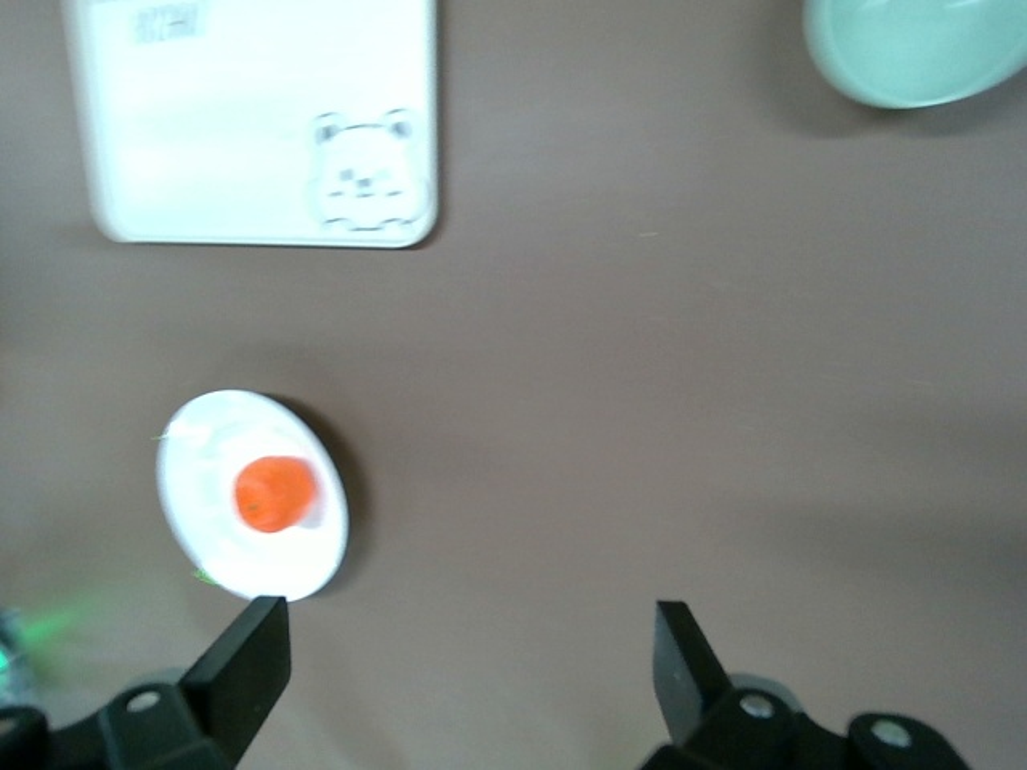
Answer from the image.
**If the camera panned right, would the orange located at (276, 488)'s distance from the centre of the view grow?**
yes

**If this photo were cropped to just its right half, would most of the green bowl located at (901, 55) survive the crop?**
yes

